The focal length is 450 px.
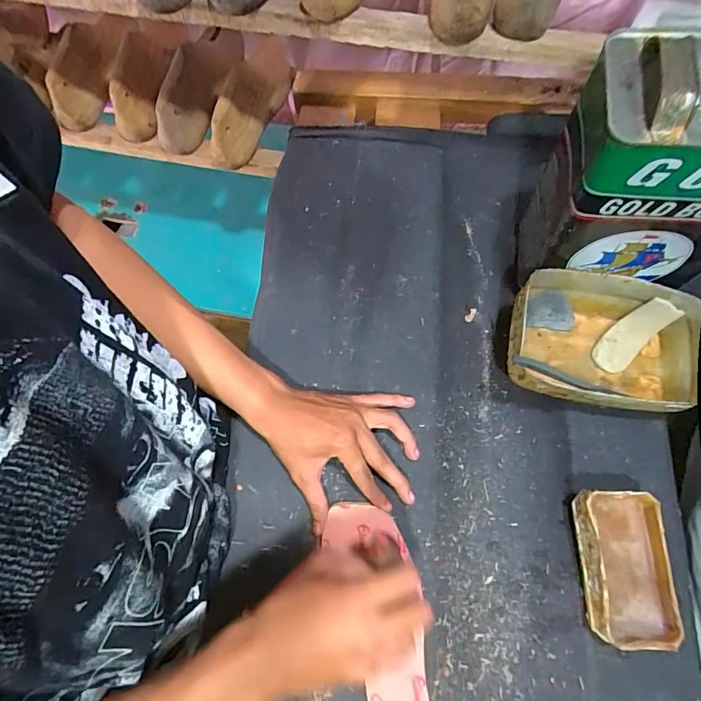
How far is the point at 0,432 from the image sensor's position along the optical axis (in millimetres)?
185

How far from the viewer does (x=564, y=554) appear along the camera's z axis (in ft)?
1.46

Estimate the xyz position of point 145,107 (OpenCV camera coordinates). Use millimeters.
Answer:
(-280, -331, 613)

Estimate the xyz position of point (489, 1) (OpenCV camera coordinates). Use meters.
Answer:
(0.123, -0.308, 0.397)

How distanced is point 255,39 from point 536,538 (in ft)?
2.68

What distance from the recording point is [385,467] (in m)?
0.44

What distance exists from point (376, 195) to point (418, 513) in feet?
1.27

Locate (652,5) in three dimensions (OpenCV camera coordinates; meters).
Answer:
(0.408, -0.466, 0.606)

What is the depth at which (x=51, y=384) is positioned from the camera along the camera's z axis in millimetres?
213

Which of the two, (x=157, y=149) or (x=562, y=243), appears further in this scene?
(x=157, y=149)

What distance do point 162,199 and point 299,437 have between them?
0.72 metres

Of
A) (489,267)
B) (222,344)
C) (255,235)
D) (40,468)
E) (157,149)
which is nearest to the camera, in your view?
(40,468)

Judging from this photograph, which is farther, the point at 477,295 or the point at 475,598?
the point at 477,295

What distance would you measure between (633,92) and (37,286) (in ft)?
1.36

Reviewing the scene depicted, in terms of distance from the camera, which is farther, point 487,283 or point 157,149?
point 157,149

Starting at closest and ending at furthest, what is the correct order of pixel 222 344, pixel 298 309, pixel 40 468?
pixel 40 468, pixel 222 344, pixel 298 309

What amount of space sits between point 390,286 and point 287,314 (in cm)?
12.7

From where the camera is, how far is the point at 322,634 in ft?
1.02

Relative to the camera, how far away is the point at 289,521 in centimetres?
44.7

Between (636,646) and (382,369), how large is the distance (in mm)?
331

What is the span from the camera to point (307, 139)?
0.62 meters

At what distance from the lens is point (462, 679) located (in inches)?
16.42

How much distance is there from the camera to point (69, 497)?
22.1 cm
